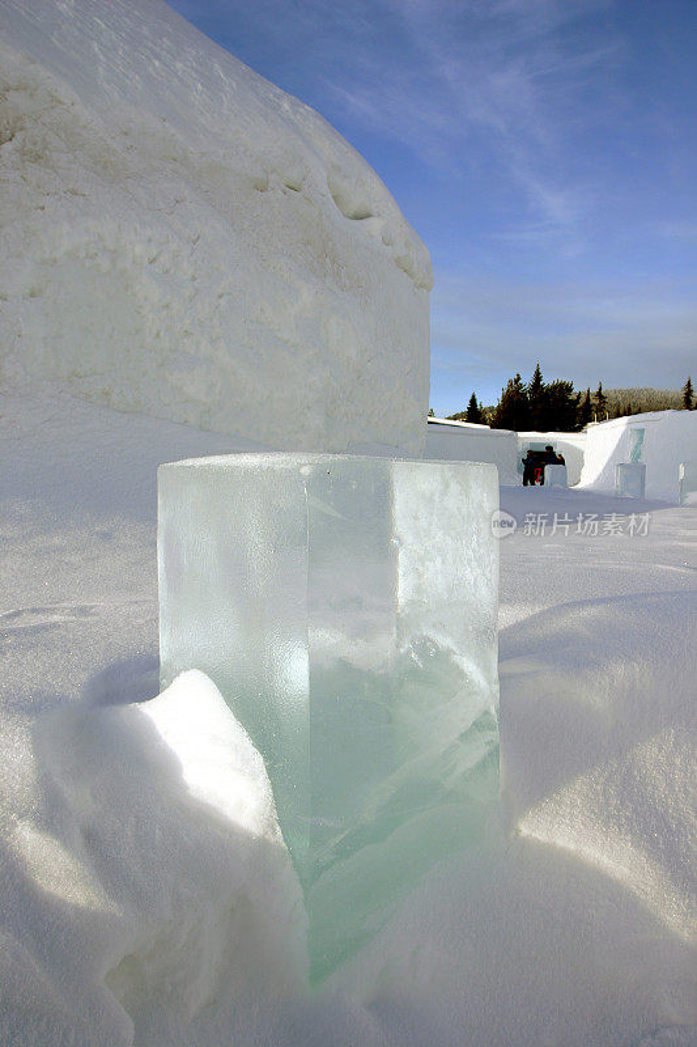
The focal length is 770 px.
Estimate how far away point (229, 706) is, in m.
1.441
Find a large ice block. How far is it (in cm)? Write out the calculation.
Pixel: (347, 658)
Edges: (288, 454), (402, 890)
Apparent span = sqrt((402 - 288)**2 + (890 - 454)**2) = 451 px
Real span ~ 80.0 cm
Distance = focal length * real span / apparent span = 770 * 80.0 / 451 = 136.6 cm
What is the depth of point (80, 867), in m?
1.267
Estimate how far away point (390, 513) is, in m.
1.363
